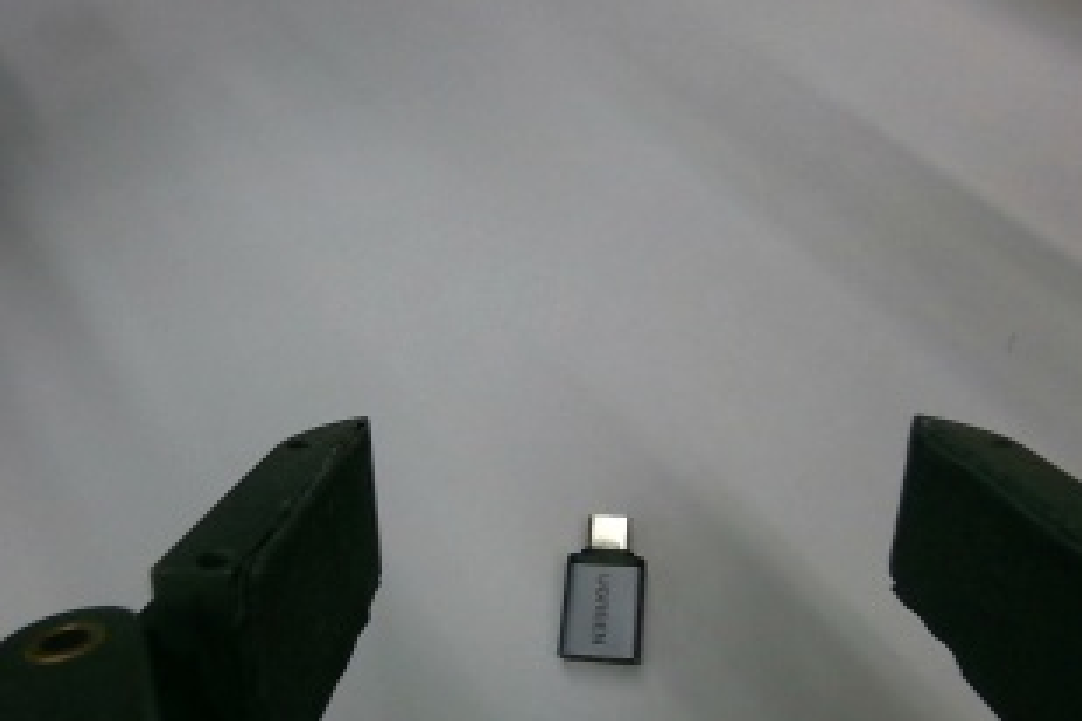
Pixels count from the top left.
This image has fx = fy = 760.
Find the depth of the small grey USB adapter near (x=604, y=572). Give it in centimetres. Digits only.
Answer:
14
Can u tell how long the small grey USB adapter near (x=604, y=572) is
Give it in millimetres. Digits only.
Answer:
26
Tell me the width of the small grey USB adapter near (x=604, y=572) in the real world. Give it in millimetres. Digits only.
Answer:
14
